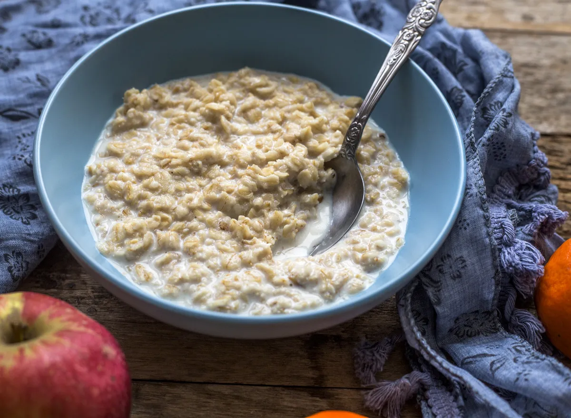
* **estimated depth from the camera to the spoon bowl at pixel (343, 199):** 37.4 cm
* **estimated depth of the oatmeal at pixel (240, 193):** 35.4 cm
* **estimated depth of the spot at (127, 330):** 34.5 cm
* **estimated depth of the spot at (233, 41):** 41.4 cm
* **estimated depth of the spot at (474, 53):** 41.9 cm
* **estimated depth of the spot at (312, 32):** 41.0 cm
